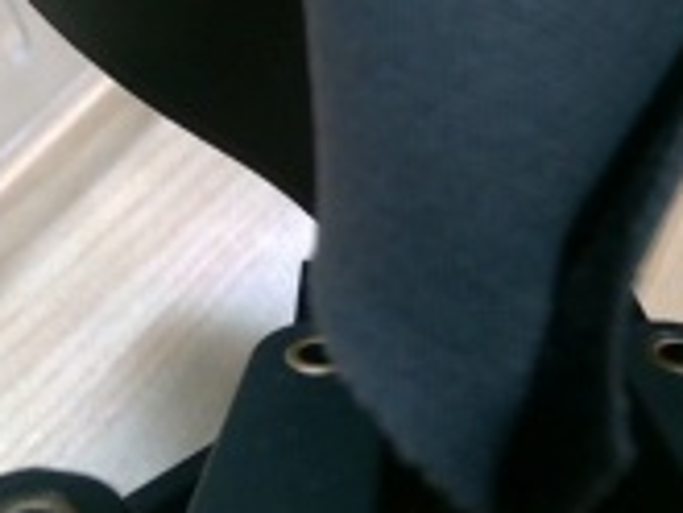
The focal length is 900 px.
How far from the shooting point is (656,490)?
0.068 meters

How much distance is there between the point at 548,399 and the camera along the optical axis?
0.224 feet

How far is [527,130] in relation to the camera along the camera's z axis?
0.201 feet

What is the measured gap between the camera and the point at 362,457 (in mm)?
68

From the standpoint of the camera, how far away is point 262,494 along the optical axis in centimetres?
6.4

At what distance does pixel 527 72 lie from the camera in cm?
6.0
